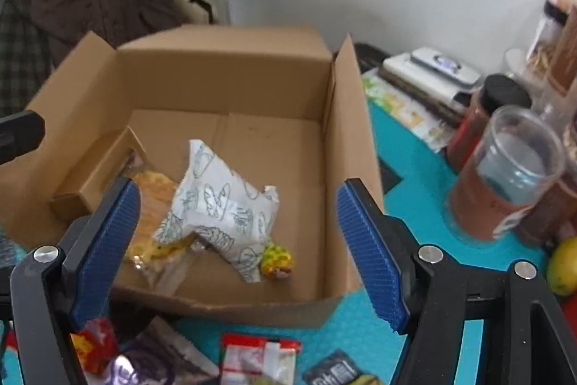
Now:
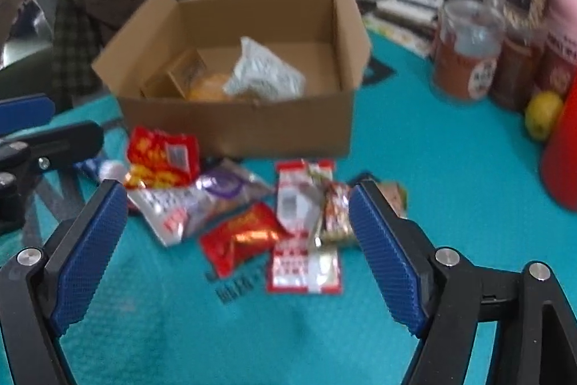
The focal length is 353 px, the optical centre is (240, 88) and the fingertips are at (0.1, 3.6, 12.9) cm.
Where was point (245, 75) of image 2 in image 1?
[187, 214]
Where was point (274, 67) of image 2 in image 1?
[231, 200]
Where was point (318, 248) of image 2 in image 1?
out of view
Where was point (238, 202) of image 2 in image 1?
out of view
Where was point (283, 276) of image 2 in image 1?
out of view
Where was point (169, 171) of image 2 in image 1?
[81, 336]
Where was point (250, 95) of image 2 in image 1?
[194, 239]
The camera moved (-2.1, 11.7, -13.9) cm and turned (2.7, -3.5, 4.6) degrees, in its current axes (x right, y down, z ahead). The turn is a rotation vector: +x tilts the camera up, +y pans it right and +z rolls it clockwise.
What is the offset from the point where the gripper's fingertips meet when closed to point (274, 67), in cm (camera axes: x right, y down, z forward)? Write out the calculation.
In image 1: (231, 200)
Lens distortion: small
Without the rotation = (231, 200) rotated by (-2.7, 3.5, -4.6) degrees = (262, 218)
Disparity in y = 218 - 67 = 151 px
Pixels from centre = 218 - 88 = 130 px
Depth = (focal length · move down - pixels from centre · move ahead) / disparity = (353 · 11.7 - 130 · (-13.9)) / 151 = (4130.1 - (-1807)) / 151 = 5937.1 / 151 = 39.3 cm
Right of the camera = (x - centre x) · depth / focal length = (274 - 240) · 39.3 / 353 = 3.8 cm
Down from the camera = (y - centre y) · depth / focal length = (67 - 88) · 39.3 / 353 = -2.3 cm
Offset = (right, down, depth) - fingertips = (3.8, -2.3, 39.3) - (0.1, 3.6, 12.9) = (3.7, -5.9, 26.4) cm
Between the fingers? no
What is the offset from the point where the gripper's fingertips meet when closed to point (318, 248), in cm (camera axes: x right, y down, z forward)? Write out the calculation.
In image 1: out of view, so can't triangulate
Depth ≈ 26.1 cm
Right of the camera ≈ 6.4 cm
Down from the camera ≈ 13.1 cm
Offset = (right, down, depth) - fingertips = (6.4, 13.1, 26.1) - (0.1, 3.6, 12.9) = (6.3, 9.5, 13.2) cm
Between the fingers? no
